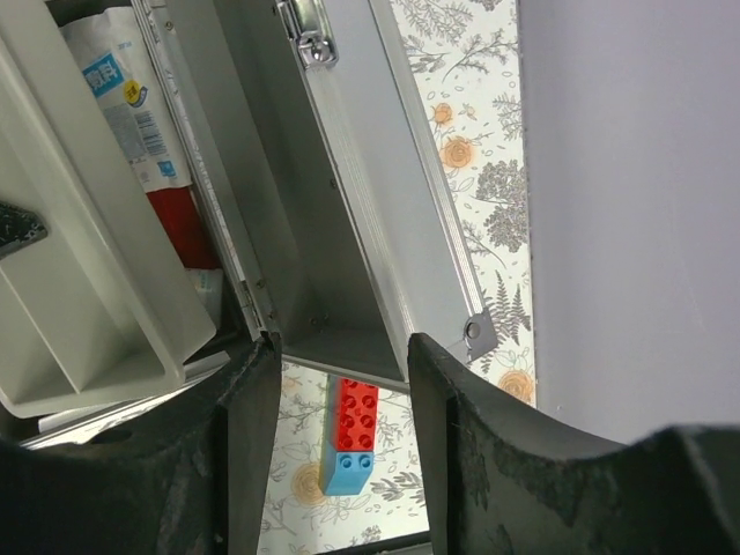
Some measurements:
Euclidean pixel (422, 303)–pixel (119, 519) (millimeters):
136
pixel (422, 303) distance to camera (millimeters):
178
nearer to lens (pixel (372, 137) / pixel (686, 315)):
pixel (372, 137)
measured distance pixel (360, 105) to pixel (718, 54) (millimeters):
314
